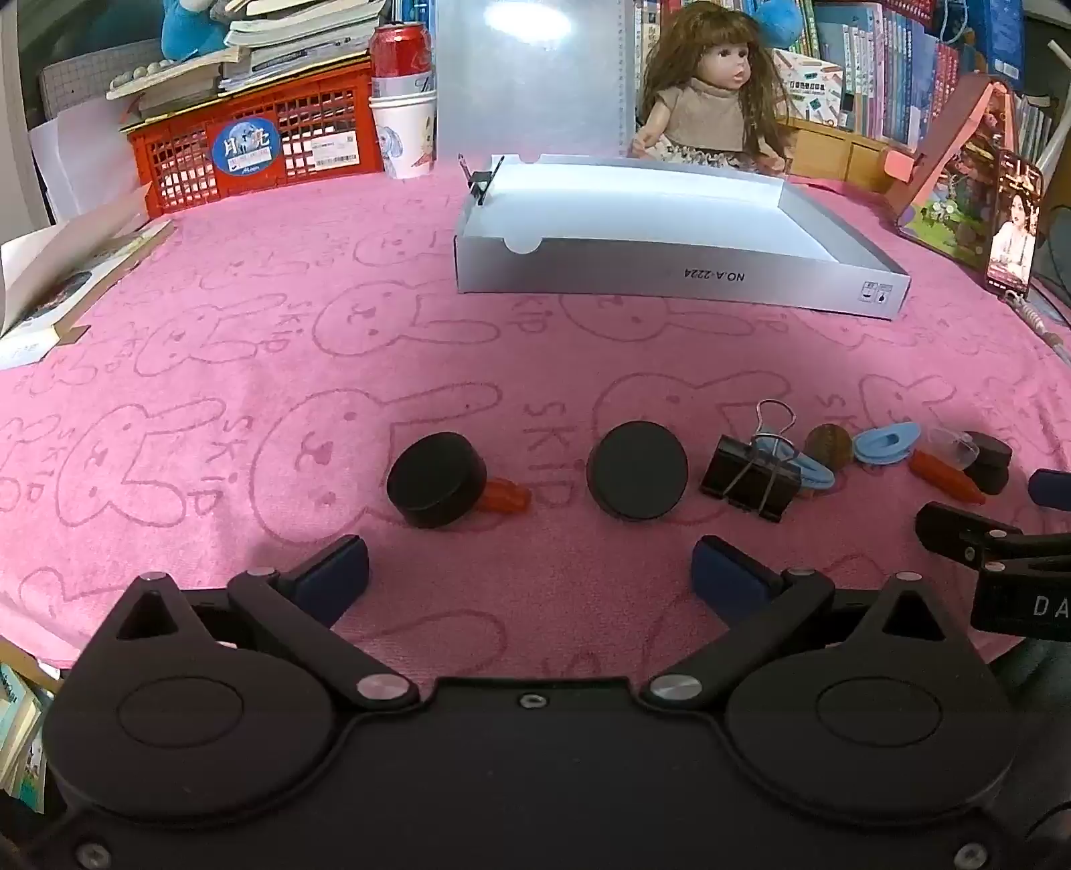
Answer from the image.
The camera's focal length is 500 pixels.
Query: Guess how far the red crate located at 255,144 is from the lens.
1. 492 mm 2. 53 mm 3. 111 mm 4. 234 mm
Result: 1
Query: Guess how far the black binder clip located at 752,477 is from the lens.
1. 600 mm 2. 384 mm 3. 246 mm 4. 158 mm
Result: 4
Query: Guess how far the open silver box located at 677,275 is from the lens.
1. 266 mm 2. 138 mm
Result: 1
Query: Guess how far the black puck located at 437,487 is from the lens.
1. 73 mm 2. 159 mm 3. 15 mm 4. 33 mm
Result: 2
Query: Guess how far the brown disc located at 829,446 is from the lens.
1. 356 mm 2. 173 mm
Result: 2
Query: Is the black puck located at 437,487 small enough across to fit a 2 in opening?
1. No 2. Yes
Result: 2
